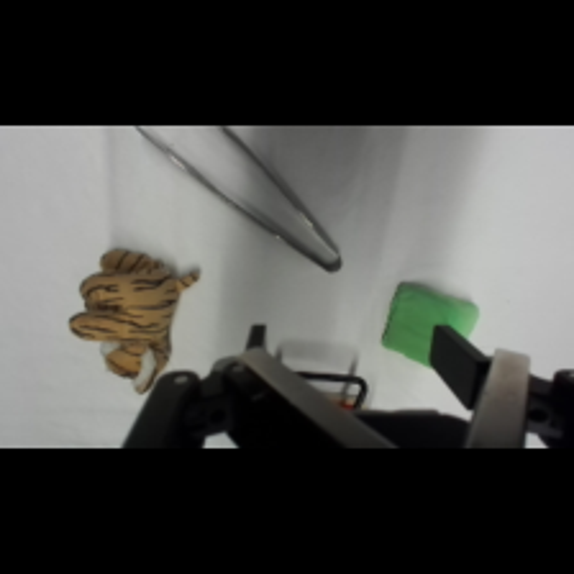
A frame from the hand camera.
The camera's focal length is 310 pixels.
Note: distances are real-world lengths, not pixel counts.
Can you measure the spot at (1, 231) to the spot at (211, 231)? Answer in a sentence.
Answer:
The vector from the spot at (1, 231) to the spot at (211, 231) has a length of 20.6 cm.
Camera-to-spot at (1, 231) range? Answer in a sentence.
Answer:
From the viewpoint of this photo, the spot at (1, 231) is 30.8 cm away.
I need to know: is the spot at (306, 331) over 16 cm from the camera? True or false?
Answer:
true
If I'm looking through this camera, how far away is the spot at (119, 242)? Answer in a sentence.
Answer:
Relative to the camera, the spot at (119, 242) sits at a depth of 31.9 cm.
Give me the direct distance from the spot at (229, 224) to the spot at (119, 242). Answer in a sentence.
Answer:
Measured in 3D, the distance from the spot at (229, 224) to the spot at (119, 242) is 11.5 cm.
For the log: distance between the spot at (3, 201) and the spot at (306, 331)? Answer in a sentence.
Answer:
The distance from the spot at (3, 201) to the spot at (306, 331) is 33.3 cm.
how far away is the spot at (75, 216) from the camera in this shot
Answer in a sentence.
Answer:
Measured from the camera, the spot at (75, 216) is 30.9 cm away.
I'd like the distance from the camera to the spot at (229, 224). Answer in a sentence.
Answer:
From the viewpoint of this photo, the spot at (229, 224) is 32.2 cm away.
